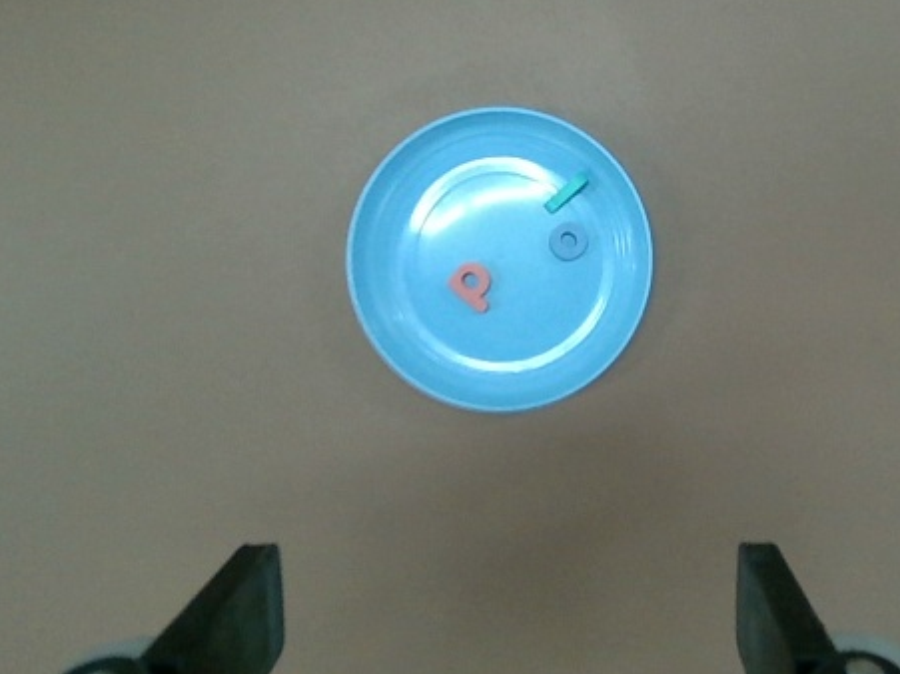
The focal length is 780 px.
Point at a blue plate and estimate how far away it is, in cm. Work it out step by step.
Location: (499, 244)
Edge pixels: (348, 259), (651, 259)
Size in pixels = 651 - 348 = 303 px
Actual size ≈ 19.7 cm
Distance = focal length · actual size / size in pixels = 780 · 19.7 / 303 = 50.7 cm
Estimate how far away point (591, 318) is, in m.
0.52
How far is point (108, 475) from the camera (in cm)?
51.2
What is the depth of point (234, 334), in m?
0.52
